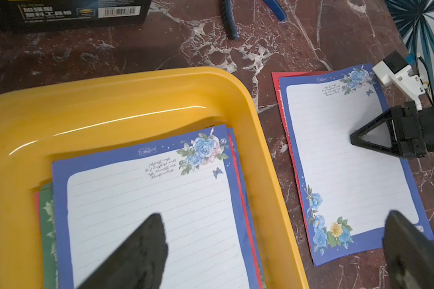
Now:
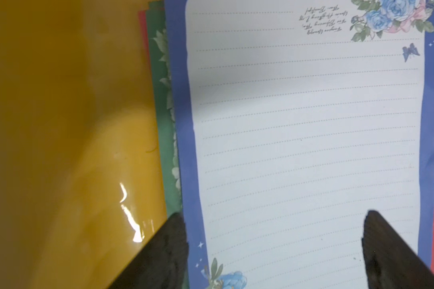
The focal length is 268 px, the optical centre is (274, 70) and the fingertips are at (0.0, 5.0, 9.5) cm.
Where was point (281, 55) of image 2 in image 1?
[134, 195]
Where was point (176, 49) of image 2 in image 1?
[60, 210]
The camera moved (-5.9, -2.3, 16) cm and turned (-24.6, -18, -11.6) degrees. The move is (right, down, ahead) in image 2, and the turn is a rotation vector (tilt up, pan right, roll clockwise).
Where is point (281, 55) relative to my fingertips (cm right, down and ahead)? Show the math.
Same point in image 1: (134, 195)
Lens distortion: small
Without the rotation = (134, 195) rotated by (24.6, 18, 11.6) degrees = (228, 49)
Parallax in x = 228 - 281 = -53 px
Pixels from centre = 228 - 274 = -46 px
Depth = (focal length × move right - pixels from centre × move ahead) / parallax = (268 × (-5.9) - (-46) × 16) / (-53) = (-1581.2 - (-736)) / (-53) = -845.2 / (-53) = 15.9 cm
Right of the camera = (x - centre x) × depth / focal length = (281 - 274) × 15.9 / 268 = 0.4 cm
Down from the camera = (y - centre y) × depth / focal length = (55 - 70) × 15.9 / 268 = -0.9 cm
Offset = (right, down, depth) - fingertips = (0.4, -0.9, 15.9) - (0.0, 5.0, 9.5) = (0.4, -5.9, 6.4) cm
Between the fingers? no
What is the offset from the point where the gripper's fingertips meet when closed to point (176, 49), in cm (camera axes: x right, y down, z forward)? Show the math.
Same point in image 1: (60, 210)
Lens distortion: small
Without the rotation = (60, 210) rotated by (24.6, 18, 11.6) degrees = (177, 46)
Parallax in y = 46 - 49 = -3 px, too small to triangulate
Estimated depth ≈ 14.3 cm
Right of the camera = (x - centre x) × depth / focal length = (176 - 274) × 14.3 / 268 = -5.2 cm
Down from the camera = (y - centre y) × depth / focal length = (49 - 70) × 14.3 / 268 = -1.1 cm
Offset = (right, down, depth) - fingertips = (-5.2, -1.1, 14.3) - (0.0, 5.0, 9.5) = (-5.2, -6.1, 4.8) cm
Between the fingers? no
